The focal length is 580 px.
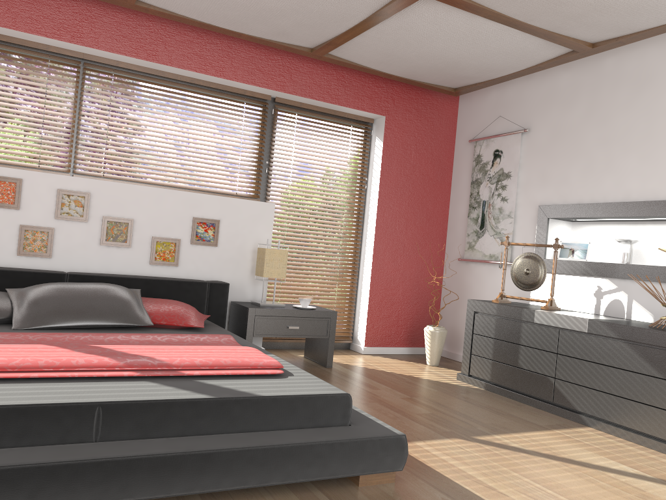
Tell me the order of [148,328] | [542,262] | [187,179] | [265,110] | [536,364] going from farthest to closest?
[265,110] → [187,179] → [542,262] → [536,364] → [148,328]

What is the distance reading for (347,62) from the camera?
15.0 feet

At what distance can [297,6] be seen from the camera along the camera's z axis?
3506 mm

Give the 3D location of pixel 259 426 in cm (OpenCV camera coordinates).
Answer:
(-26, 63, 207)

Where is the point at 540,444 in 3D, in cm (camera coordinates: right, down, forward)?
(103, 96, 286)

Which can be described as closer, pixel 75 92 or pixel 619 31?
pixel 619 31

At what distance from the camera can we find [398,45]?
13.2ft

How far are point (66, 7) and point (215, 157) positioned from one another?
1.44 metres

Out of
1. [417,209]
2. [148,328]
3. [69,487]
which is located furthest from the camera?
[417,209]

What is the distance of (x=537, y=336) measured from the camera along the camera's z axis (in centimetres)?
369

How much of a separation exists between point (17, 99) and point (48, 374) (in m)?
2.67

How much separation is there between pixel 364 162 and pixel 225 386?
11.2 feet

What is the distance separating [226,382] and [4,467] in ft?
2.71

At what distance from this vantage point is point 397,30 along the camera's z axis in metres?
3.81

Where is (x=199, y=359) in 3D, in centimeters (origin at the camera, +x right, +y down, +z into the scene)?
(-55, 45, 238)

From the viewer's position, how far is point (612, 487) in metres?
2.36

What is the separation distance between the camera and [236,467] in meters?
1.87

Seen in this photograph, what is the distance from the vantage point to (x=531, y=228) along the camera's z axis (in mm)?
4548

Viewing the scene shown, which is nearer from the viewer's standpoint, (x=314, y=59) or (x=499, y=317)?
(x=499, y=317)

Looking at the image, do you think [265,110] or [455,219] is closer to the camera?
[265,110]

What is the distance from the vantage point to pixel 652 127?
3722 mm

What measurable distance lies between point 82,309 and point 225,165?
1849mm

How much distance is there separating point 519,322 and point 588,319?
534 mm
